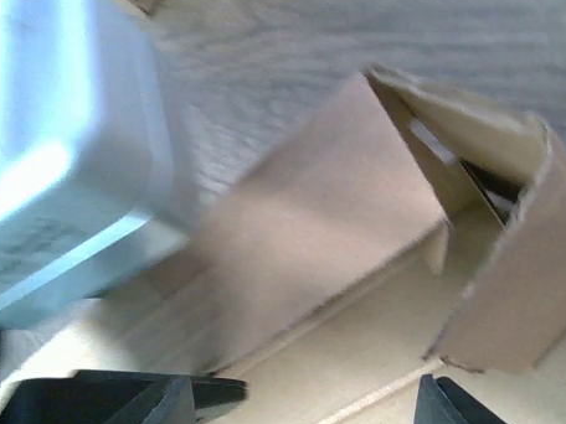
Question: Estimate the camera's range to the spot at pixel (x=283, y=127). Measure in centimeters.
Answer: It's about 28.5 cm away.

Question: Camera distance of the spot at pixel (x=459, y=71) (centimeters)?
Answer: That's 22.0 cm.

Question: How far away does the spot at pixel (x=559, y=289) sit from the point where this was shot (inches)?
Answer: Roughly 5.3 in from the viewpoint.

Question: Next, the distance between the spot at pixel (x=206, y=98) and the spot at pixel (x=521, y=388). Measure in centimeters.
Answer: About 26.9 cm, straight-line.

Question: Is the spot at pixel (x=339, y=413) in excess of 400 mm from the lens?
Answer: no

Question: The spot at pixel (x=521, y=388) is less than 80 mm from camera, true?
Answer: no

